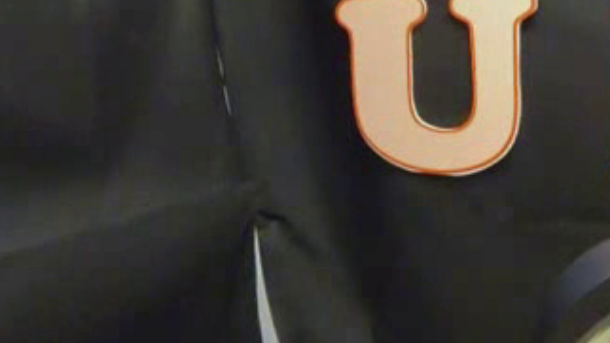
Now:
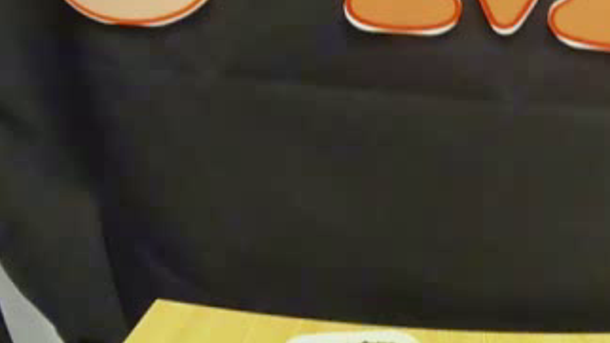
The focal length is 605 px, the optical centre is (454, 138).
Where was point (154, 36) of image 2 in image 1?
[454, 182]
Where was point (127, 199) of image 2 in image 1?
[415, 311]
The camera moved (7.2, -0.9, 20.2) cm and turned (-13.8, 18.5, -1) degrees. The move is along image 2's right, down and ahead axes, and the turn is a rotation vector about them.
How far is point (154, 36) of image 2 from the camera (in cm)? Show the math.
Match in image 1: (454, 182)
Lens distortion: too large to triangulate
Depth by eye ≈ 64.2 cm
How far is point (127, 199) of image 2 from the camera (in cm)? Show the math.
Match in image 1: (415, 311)
Lens distortion: too large to triangulate
Depth by eye ≈ 76.5 cm
